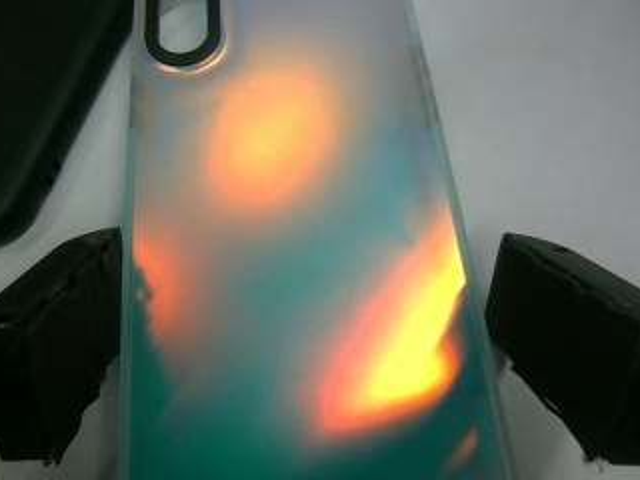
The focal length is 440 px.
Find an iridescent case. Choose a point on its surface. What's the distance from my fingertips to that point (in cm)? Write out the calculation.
Where the fingertips would meet: at (305, 269), depth ≈ 11.4 cm
Iridescent case: at (307, 355), depth ≈ 8.7 cm
Forward = object depth - fingertip depth = 8.7 - 11.4 = -2.7 cm
Right of the fingertips ≈ -0.2 cm
Down from the fingertips ≈ 1.5 cm
Straight-line distance = √(forward² + right² + down²) = √((-2.7)² + (-0.2)² + 1.5²) = 3.1 cm
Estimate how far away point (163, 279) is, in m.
0.09
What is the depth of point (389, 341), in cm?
8.8
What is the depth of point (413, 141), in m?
0.10
